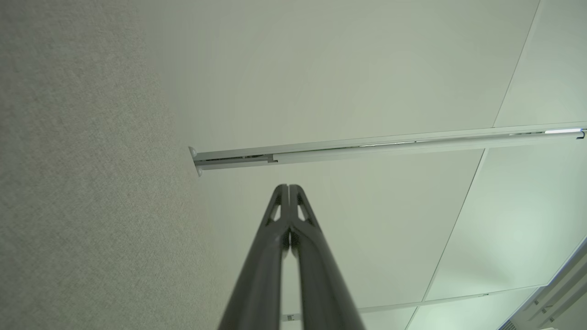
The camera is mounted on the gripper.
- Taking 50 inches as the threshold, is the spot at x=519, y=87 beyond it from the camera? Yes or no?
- No.
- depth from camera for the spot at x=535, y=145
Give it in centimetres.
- Around 84.2 centimetres.
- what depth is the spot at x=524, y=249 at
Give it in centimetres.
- Around 115.5 centimetres.
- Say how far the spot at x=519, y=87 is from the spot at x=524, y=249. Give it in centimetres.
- Around 95.4 centimetres.
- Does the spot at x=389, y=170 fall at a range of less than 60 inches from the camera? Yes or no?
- Yes.
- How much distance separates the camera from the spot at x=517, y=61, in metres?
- Around 0.687 metres.
